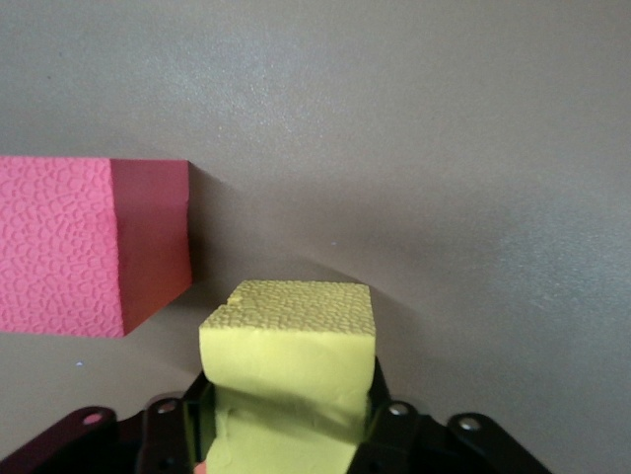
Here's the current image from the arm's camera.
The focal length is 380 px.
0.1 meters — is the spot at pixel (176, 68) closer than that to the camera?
no
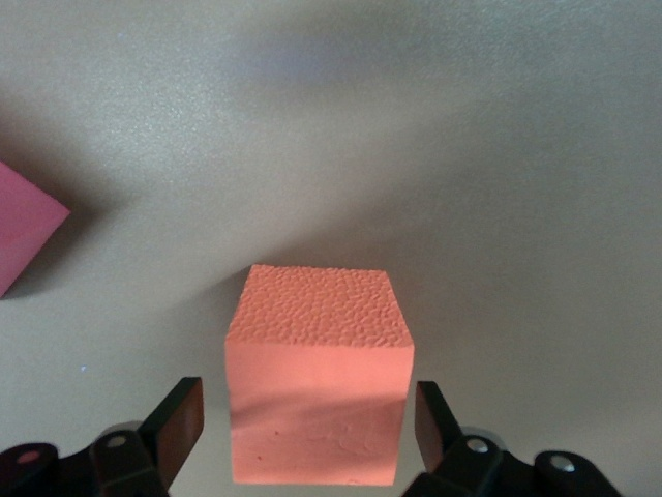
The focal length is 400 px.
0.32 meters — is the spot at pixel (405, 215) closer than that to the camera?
yes
